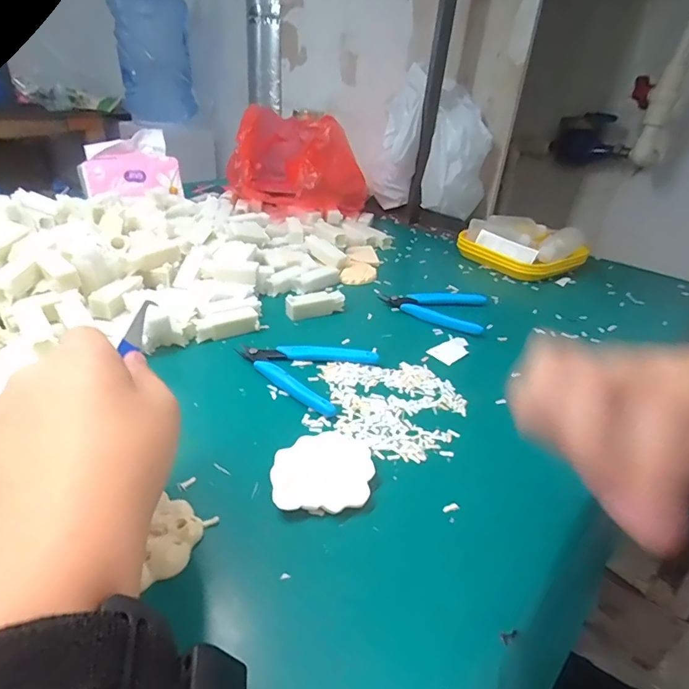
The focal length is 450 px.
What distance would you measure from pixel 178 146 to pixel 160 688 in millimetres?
1862

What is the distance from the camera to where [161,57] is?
1490mm

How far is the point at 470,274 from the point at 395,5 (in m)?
0.54

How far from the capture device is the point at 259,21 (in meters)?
1.15

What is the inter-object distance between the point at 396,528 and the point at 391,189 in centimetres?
65.3

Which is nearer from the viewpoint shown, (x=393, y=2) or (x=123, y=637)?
(x=123, y=637)

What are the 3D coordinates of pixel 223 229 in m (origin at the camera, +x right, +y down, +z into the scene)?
(-0.151, -0.143, 0.556)

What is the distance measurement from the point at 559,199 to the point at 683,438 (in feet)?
3.43

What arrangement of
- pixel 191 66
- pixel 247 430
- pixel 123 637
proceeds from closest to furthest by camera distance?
pixel 123 637 → pixel 247 430 → pixel 191 66

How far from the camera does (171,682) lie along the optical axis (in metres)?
0.13

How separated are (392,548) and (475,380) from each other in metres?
0.18

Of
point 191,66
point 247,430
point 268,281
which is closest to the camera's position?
point 247,430

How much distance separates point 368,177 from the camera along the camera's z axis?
2.677 feet

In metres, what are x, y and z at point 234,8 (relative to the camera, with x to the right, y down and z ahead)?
(-0.358, -1.087, 1.440)

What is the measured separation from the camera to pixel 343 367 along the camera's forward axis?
392 mm

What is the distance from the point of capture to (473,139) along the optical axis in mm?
697

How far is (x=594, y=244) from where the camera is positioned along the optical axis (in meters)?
1.13

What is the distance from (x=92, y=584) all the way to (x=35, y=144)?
2436mm

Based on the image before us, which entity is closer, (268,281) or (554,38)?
(268,281)

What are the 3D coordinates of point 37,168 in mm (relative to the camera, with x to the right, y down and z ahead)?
(-1389, -796, 2013)

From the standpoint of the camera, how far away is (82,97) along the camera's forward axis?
6.968 ft

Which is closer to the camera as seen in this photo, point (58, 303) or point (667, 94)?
point (58, 303)

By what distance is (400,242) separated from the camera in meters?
0.70
